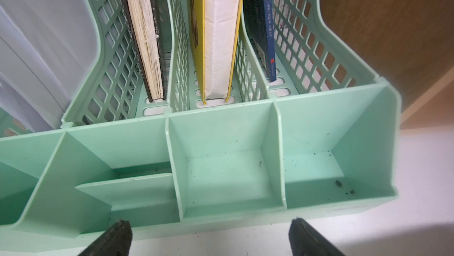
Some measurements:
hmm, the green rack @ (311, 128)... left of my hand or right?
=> right
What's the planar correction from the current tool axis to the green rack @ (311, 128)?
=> 3.6 in to the right and 0.8 in up
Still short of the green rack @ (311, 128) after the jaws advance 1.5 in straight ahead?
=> yes
